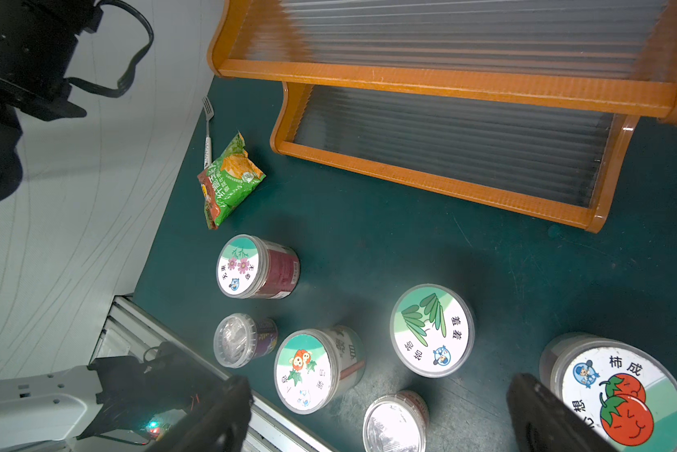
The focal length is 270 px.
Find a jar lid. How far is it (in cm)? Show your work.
Location: (432, 324)
Endpoints: (390, 330), (473, 330)
Size in the image = 473 − 390 = 83 px
Physical size ≈ 8.3 cm
Distance = focal length × physical size ÷ size in the image = 270 × 8.3 ÷ 83 = 27.0 cm
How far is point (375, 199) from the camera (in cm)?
42.8
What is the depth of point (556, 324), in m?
0.309
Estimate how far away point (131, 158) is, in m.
0.577
